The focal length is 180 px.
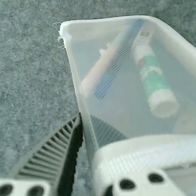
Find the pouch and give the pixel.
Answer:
(143, 102)

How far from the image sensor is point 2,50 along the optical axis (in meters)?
0.243

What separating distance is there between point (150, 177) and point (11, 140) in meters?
0.216

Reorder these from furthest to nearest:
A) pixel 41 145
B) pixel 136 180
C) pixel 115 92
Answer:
pixel 115 92 > pixel 41 145 > pixel 136 180

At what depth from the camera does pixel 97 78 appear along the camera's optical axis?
220 mm

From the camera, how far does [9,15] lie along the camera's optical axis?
243mm

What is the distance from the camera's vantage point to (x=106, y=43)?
0.229m

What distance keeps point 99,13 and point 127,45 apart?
2.18 inches

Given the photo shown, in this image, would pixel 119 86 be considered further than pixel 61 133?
Yes

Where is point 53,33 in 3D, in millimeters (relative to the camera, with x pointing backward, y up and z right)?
(-241, 83, -57)

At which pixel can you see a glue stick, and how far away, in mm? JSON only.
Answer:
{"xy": [152, 77], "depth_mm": 220}

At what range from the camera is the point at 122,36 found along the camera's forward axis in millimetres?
232

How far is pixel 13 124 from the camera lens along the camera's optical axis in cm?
24.2

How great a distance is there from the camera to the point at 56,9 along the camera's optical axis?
0.241 meters

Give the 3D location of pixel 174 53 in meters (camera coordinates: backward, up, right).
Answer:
(-0.224, 0.055, 0.094)

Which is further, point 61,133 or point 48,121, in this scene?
point 48,121

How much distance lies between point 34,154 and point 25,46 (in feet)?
0.614

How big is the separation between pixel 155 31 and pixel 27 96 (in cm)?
18.3

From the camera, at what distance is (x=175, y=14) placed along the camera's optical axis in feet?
0.764
